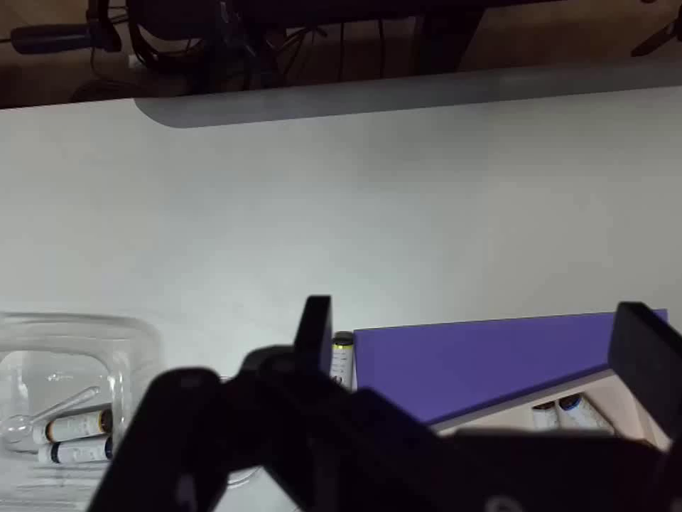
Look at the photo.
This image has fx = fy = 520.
1. Is it the point at (396, 32) or the point at (425, 230) that's closer to the camera?
the point at (425, 230)
2. The point at (671, 318) and the point at (666, 397): which of them is farther from the lens?
The point at (671, 318) is deeper.
3. Give me the range from the camera to the point at (570, 209). Round it.
About 52 cm from the camera.
4. Kindly provide the distance between the point at (671, 318) and the point at (83, 93). Round it.
About 149 cm apart.
5. quick check: the point at (83, 93) or the point at (117, 277) closer to cam?
That would be the point at (117, 277).
6. distance from the point at (666, 397) to the point at (570, 209)? Round it.
Best guess: 44 cm.
